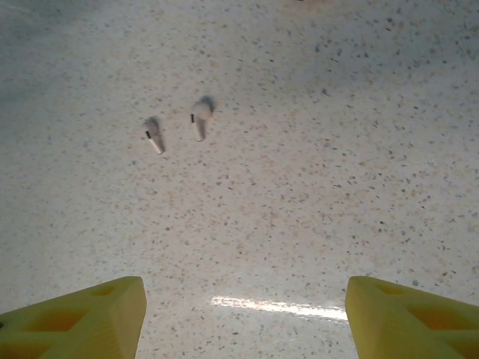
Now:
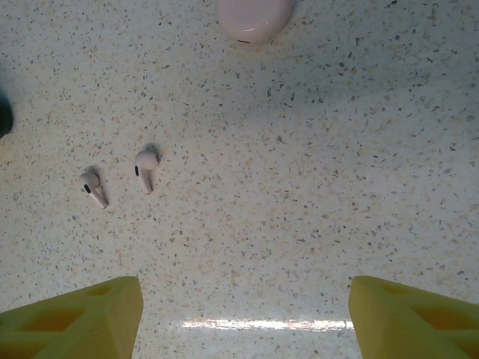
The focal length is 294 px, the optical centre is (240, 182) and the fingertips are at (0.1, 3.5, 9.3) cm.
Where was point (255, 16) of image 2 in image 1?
out of view
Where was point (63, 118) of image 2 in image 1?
[130, 74]
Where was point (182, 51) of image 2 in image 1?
[240, 12]
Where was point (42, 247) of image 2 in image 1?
[105, 188]
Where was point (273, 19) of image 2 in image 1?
out of view
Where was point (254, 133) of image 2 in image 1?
[300, 87]
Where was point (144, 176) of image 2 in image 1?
[198, 124]
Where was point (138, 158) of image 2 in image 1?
[193, 108]
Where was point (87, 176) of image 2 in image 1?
[148, 125]
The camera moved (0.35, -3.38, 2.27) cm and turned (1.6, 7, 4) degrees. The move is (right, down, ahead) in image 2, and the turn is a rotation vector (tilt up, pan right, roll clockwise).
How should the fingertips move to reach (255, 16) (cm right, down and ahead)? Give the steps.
In image 1: out of view, so can't triangulate
Estimated depth ≈ 17.5 cm
Right of the camera = (x - centre x) · depth / focal length = (255 - 240) · 17.5 / 294 = 0.9 cm
Down from the camera = (y - centre y) · depth / focal length = (16 - 182) · 17.5 / 294 = -9.9 cm
Offset = (right, down, depth) - fingertips = (0.9, -9.9, 17.5) - (0.1, 3.5, 9.3) = (0.8, -13.4, 8.2) cm
Between the fingers? no
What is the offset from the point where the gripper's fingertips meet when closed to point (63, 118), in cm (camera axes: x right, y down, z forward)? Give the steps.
In image 1: (130, 74)
Lens distortion: small
Corrected for the turn = (130, 74) rotated by (-1.6, -7, -4) degrees = (81, 87)
Parallax in y = 87 - 118 = -31 px
Pixels from centre = 87 - 182 = -95 px
Depth = (focal length · move down - pixels from centre · move ahead) / parallax = (294 · (-3.38) - (-95) · 2.27) / (-31) = (-993.72 - (-215.65)) / (-31) = -778.07 / (-31) = 25.1 cm
Right of the camera ≈ -15.3 cm
Down from the camera ≈ -5.5 cm
Offset = (right, down, depth) - fingertips = (-15.3, -5.5, 25.1) - (0.1, 3.5, 9.3) = (-15.4, -9.0, 15.8) cm
Between the fingers? no
